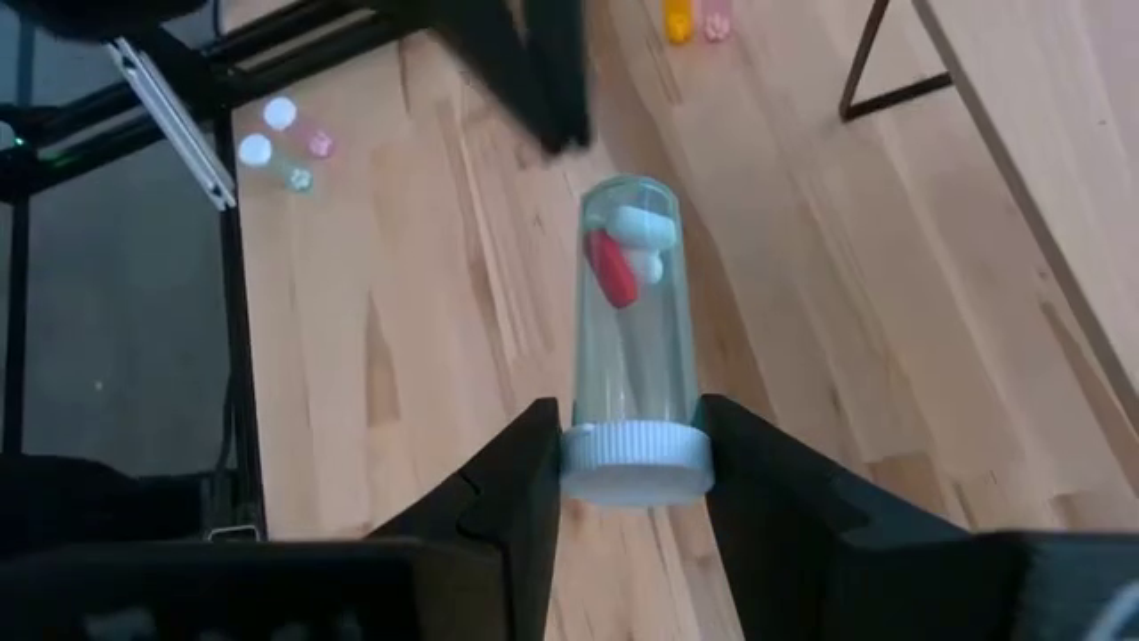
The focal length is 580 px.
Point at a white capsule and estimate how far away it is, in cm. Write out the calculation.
Pixel: (638, 228)
Edges: (608, 219), (675, 240)
Size in pixels = √((675 - 608)² + (240 - 219)²) = 70 px
Actual size ≈ 1.3 cm
Distance from the camera = focal length × actual size / size in pixels = 580 × 1.3 / 70 = 10.8 cm
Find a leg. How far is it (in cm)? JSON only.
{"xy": [851, 109], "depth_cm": 41.8}
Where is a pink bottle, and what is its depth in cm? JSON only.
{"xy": [282, 116], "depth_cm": 47.6}
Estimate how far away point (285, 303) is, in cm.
50.0
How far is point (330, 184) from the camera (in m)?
0.52
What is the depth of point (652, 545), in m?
0.39
